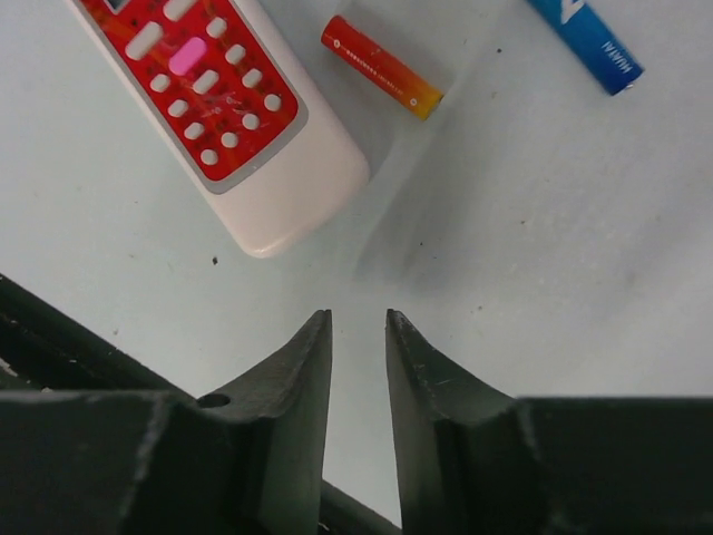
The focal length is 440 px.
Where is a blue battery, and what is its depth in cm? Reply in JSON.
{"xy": [573, 19], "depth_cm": 12.3}
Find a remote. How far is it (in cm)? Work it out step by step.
Pixel: (226, 91)
Endpoints: (162, 134), (287, 46)
Size in pixels = sqrt((287 - 162)^2 + (134 - 46)^2) = 153 px
Actual size ≈ 5.2 cm
Distance = focal length * actual size / size in pixels = 440 * 5.2 / 153 = 15.0 cm
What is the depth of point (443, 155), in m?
0.146
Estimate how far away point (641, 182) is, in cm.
13.6
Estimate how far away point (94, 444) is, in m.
0.032
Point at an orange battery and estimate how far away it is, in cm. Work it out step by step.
Pixel: (417, 95)
Endpoints: (327, 26), (434, 108)
Size in pixels = sqrt((434 - 327)^2 + (108 - 26)^2) = 135 px
Actual size ≈ 4.3 cm
Distance = focal length * actual size / size in pixels = 440 * 4.3 / 135 = 14.0 cm
